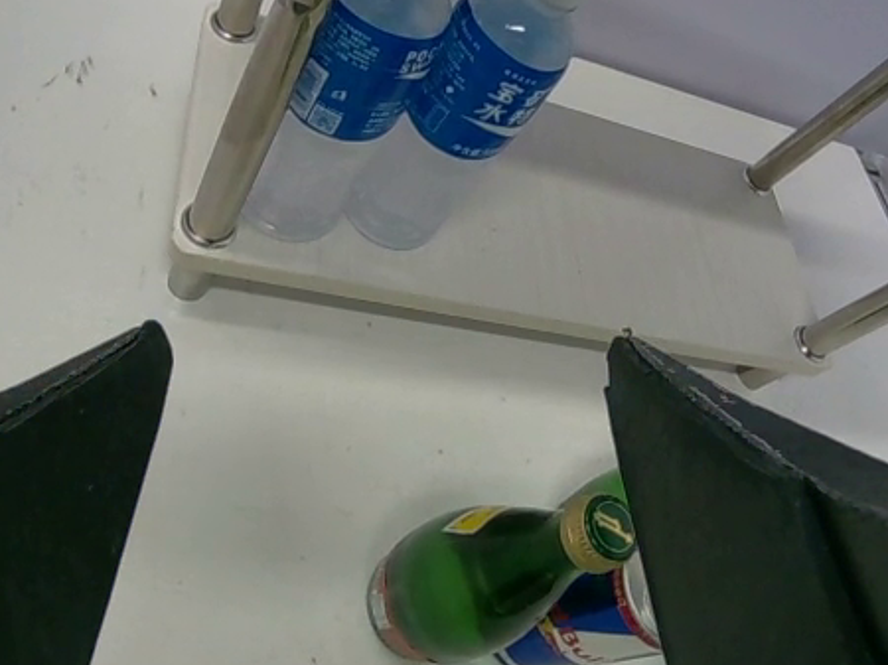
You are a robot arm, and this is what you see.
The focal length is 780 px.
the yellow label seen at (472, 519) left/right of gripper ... right
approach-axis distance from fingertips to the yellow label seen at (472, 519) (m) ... 0.053
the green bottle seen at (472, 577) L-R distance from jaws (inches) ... right 1.2
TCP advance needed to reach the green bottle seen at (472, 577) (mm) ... 26
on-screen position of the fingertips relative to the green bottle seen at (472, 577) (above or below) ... above
